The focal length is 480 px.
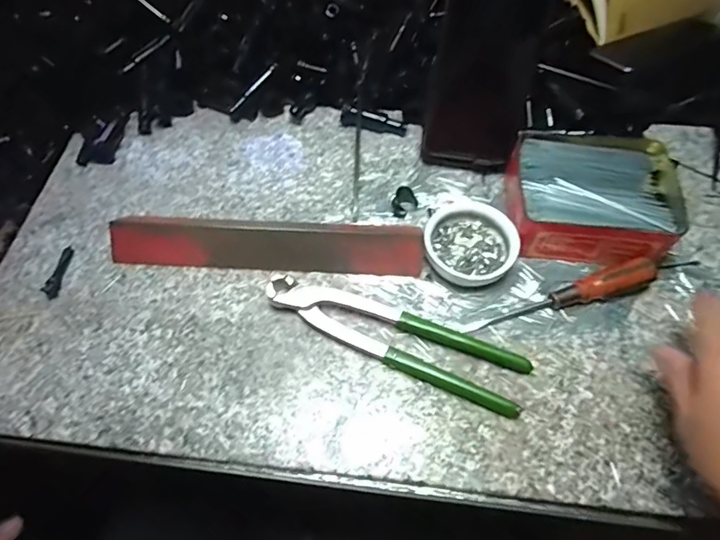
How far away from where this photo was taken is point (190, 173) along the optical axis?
18.29 inches

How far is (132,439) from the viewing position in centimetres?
33.4

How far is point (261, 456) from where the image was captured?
330mm

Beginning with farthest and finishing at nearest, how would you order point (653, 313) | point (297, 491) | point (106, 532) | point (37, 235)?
point (297, 491), point (106, 532), point (37, 235), point (653, 313)

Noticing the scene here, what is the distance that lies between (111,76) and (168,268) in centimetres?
24.5

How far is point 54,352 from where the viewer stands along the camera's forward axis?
367 mm

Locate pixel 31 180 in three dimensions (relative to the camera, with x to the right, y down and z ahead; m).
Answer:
(-0.335, -0.091, 0.472)

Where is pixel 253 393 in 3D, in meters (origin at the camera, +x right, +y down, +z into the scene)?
(-0.078, 0.090, 0.351)

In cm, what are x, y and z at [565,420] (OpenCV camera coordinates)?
(14.2, 10.4, 34.5)

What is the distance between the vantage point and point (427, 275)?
15.68 inches

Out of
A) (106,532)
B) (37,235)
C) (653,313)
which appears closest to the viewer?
(653,313)

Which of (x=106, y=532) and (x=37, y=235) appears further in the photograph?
(x=106, y=532)

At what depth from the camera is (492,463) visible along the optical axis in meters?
0.329

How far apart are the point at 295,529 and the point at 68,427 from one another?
62.5 centimetres

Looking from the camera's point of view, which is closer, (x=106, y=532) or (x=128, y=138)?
(x=128, y=138)

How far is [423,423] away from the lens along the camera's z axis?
0.342m

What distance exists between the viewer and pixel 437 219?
39.8cm

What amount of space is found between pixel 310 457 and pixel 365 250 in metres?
0.163

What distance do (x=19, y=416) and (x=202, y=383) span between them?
0.133 m

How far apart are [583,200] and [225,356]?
1.033ft

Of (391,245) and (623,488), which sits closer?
(623,488)

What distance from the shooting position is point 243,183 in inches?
17.97

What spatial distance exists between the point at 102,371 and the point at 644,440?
390mm
